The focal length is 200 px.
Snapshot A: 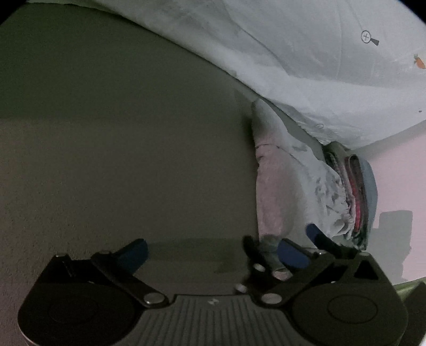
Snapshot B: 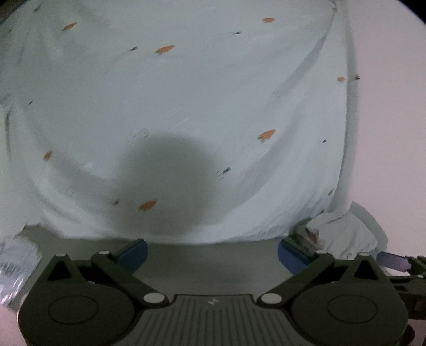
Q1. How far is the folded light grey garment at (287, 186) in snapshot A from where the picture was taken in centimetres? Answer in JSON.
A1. {"result_cm": 26.7}

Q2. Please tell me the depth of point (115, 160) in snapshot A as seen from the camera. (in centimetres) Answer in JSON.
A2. {"result_cm": 16.3}

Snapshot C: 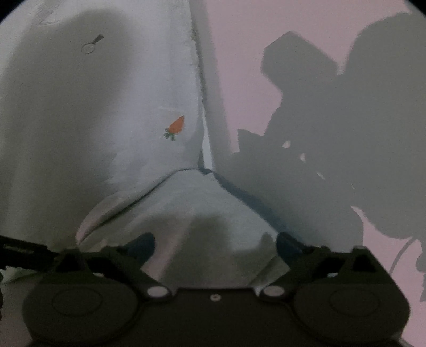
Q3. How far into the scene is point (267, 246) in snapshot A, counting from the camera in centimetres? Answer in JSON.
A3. {"result_cm": 24.3}

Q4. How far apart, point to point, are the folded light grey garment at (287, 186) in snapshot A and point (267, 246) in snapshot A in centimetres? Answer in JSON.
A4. {"result_cm": 8.8}

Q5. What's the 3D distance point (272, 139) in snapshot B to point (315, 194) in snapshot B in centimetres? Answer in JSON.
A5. {"result_cm": 33.8}

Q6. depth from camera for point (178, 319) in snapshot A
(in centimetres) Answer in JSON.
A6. {"result_cm": 4.9}

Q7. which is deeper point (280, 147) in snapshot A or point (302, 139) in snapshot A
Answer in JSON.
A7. {"result": "point (302, 139) in snapshot A"}

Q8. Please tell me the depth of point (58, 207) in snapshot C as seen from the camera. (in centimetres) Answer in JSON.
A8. {"result_cm": 28.6}

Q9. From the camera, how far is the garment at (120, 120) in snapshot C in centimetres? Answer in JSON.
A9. {"result_cm": 31.4}

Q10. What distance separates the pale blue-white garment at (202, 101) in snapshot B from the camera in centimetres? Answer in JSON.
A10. {"result_cm": 60.1}

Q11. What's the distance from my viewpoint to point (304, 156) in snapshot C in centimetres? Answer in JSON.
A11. {"result_cm": 22.3}

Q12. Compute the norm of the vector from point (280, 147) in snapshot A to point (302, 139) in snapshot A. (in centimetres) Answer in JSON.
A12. {"result_cm": 30.9}

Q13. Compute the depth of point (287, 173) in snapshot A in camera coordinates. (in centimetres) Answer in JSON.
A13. {"result_cm": 27.3}

